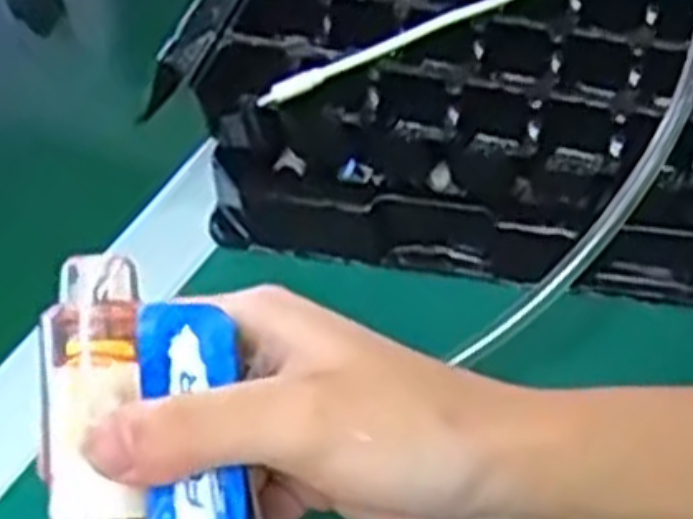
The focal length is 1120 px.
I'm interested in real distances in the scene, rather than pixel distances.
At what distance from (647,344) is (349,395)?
0.200 metres

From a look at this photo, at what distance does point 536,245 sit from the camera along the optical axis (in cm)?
44.4

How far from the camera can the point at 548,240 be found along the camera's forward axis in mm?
440

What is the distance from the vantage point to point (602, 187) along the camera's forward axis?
430 millimetres

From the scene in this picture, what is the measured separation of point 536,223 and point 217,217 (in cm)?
14.0

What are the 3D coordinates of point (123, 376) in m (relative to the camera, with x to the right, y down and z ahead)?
(-0.056, 0.031, 0.299)

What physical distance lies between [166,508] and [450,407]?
7.8cm

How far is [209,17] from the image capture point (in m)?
0.467

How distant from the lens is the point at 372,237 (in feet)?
1.546

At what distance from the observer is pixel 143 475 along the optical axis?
27.6 centimetres

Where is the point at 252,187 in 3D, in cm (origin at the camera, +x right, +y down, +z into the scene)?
(-3.6, -2.8, 46.8)

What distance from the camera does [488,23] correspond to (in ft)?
1.514

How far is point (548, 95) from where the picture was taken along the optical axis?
43.2cm

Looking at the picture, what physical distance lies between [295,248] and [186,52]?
0.087m

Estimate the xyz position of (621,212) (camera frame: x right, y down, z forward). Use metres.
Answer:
(0.105, -0.019, 0.423)

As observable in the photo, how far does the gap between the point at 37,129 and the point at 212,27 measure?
0.941ft

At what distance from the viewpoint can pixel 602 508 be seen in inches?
12.32
